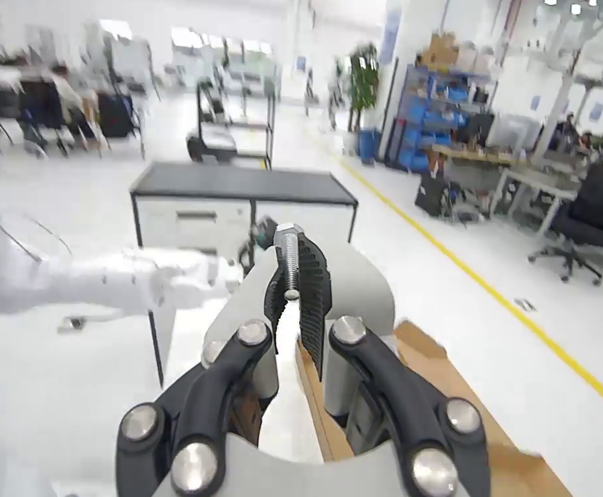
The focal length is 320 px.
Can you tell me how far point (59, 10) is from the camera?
5.04 meters

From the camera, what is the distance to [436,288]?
2.36 meters

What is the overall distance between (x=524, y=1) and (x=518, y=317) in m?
5.80

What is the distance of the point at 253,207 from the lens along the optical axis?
1.03m

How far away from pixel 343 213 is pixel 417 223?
2.54m

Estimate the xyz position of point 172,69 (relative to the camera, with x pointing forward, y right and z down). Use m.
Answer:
(5.695, -2.304, -3.126)

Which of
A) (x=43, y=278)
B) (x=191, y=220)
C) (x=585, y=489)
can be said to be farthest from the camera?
(x=585, y=489)

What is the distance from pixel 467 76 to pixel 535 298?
11.441ft

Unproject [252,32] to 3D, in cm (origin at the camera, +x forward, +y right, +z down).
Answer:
(583.8, -93.1, -393.4)

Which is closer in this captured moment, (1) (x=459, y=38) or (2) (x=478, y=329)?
(2) (x=478, y=329)

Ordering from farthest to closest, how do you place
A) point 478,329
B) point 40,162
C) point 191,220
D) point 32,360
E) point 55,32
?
point 55,32 > point 40,162 > point 478,329 > point 32,360 > point 191,220

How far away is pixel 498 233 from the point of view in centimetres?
340.9

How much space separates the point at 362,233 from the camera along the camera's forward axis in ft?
10.06

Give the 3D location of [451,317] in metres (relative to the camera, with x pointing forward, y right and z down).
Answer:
(2.067, 0.986, 0.466)

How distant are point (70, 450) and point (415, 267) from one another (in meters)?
2.35

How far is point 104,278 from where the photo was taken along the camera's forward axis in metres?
0.55

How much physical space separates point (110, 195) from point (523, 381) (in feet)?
11.38

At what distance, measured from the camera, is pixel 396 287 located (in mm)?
2316

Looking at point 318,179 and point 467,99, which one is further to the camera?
point 467,99

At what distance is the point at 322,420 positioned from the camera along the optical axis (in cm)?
60.5

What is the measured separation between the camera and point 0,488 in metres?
0.35

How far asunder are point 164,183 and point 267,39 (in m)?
6.14

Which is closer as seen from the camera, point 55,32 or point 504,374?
point 504,374
